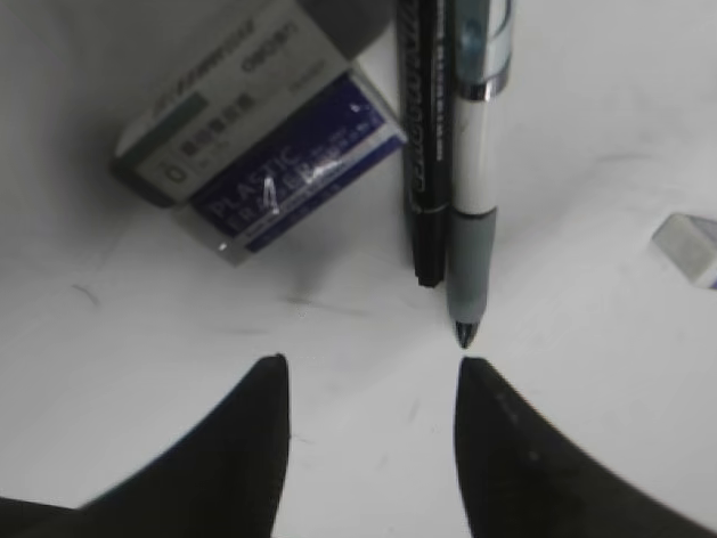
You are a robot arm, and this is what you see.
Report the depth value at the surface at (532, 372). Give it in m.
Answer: Approx. 0.200 m.
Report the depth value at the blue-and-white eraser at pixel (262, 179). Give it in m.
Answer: Approx. 0.115 m.
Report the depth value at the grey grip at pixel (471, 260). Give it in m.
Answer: Approx. 0.146 m.
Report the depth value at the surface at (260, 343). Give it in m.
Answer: Approx. 0.163 m.
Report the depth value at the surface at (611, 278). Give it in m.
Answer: Approx. 0.175 m.
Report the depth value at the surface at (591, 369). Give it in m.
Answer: Approx. 0.206 m.
